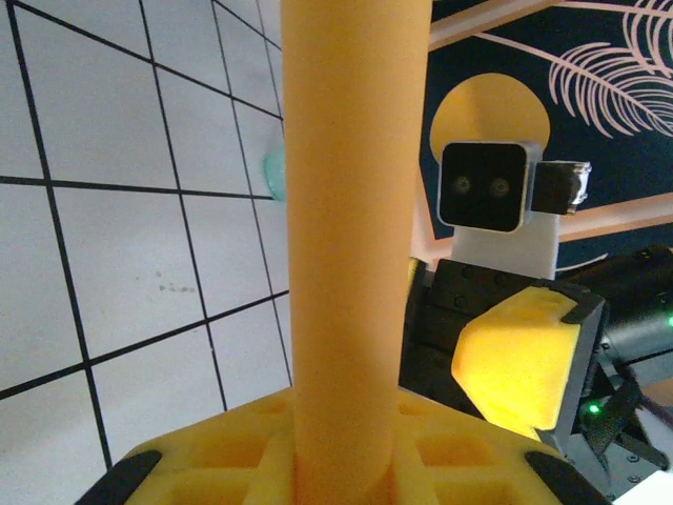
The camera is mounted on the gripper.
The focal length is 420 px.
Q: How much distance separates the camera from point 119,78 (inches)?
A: 11 in from the camera.
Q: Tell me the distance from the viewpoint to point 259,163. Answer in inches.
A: It's about 17 in away.
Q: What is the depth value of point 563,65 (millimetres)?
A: It's about 619 mm away.
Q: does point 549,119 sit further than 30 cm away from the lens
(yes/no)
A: yes
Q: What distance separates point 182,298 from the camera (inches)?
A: 12 in from the camera.
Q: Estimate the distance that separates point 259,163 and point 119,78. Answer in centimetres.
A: I'd say 17 cm.
